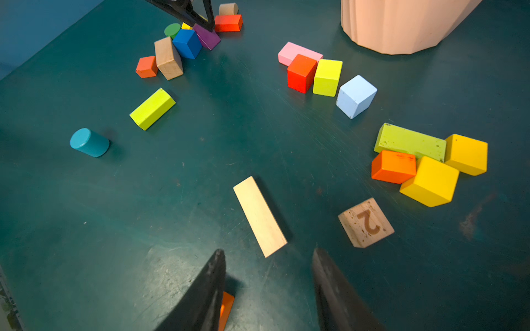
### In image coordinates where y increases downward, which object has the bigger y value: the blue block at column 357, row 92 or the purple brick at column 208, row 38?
The blue block.

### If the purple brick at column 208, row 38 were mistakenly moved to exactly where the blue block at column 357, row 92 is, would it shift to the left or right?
Right.

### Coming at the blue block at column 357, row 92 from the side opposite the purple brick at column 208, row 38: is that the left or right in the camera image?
Right.

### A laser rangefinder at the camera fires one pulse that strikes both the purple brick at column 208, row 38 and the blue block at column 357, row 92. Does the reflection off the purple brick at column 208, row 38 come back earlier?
No.

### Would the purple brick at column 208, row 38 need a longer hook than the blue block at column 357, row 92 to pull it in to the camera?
Yes.

